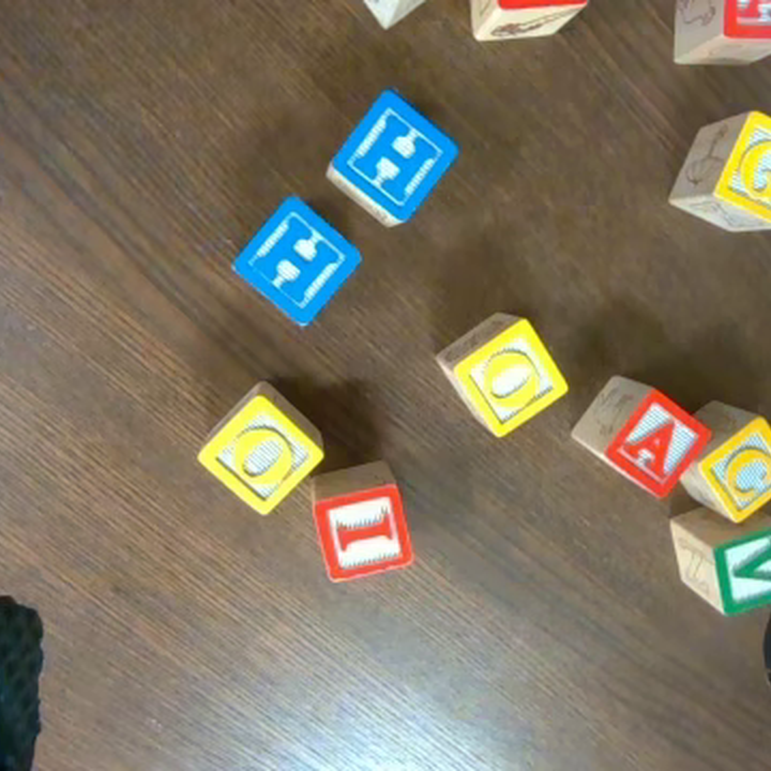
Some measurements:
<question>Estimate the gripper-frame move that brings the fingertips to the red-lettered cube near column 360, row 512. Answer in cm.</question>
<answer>left 0.7 cm, down 7.0 cm, forward 12.3 cm</answer>
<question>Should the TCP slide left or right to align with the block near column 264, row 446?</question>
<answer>left</answer>
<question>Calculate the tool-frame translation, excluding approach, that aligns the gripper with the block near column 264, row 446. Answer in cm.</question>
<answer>left 3.8 cm, down 4.6 cm</answer>
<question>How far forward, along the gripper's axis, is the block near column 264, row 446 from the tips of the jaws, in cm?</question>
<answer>12.7 cm</answer>
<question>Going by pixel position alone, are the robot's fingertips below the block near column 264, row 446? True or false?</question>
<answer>true</answer>
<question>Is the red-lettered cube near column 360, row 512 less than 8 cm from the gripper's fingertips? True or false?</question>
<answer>false</answer>
